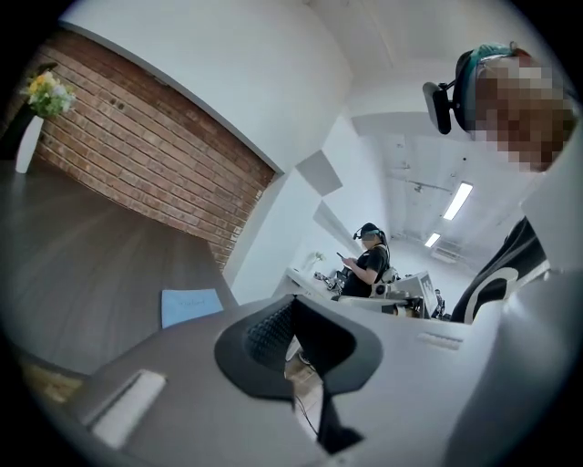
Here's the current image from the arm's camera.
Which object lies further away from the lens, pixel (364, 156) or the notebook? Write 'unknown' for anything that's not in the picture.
pixel (364, 156)
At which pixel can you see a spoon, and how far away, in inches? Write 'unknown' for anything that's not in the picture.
unknown
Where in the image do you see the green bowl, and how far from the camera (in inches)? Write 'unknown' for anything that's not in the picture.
unknown
